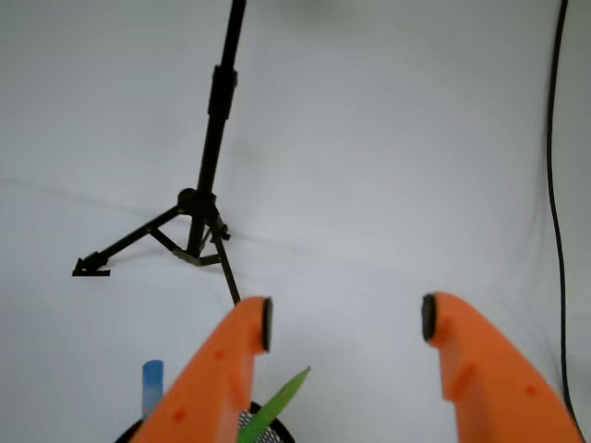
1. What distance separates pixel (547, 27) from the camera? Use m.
0.343m
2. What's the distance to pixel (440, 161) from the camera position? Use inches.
16.1in
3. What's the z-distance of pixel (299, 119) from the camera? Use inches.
14.7in
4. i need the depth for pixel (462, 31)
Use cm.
34.2cm
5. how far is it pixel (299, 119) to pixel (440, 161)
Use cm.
19.0cm
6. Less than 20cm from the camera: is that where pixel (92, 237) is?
Nope
